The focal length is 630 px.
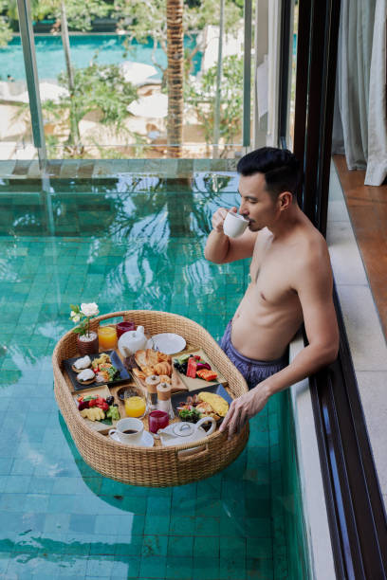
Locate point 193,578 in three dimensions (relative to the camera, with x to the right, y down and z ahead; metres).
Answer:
(0.00, 1.04, 2.26)

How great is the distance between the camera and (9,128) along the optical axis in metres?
6.34

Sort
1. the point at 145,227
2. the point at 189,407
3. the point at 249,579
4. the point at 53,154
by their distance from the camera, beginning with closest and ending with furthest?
the point at 249,579, the point at 189,407, the point at 145,227, the point at 53,154

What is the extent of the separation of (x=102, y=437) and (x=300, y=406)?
0.77 m

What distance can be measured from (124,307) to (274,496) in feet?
6.20

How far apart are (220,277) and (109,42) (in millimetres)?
4484

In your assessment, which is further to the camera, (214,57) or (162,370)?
(214,57)

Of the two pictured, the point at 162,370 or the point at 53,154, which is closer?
the point at 162,370

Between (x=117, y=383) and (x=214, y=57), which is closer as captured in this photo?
(x=117, y=383)

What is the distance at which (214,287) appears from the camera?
14.0 ft

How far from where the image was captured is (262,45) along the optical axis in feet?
18.6

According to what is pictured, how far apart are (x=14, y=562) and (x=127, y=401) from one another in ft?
2.49

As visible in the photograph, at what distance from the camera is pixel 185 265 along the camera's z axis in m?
4.61

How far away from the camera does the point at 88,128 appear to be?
694 centimetres

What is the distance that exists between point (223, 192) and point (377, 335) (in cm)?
337

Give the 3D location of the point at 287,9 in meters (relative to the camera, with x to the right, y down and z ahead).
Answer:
(0.74, -2.21, 4.92)

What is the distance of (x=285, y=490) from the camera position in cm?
249

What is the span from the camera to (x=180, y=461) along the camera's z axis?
7.97ft

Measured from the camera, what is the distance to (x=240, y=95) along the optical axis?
666 centimetres

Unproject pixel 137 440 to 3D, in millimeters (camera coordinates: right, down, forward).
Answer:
(-227, 604, 2520)

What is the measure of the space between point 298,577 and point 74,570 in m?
0.82

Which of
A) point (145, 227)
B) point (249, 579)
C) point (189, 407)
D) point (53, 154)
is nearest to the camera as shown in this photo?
point (249, 579)

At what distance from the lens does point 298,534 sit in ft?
6.97
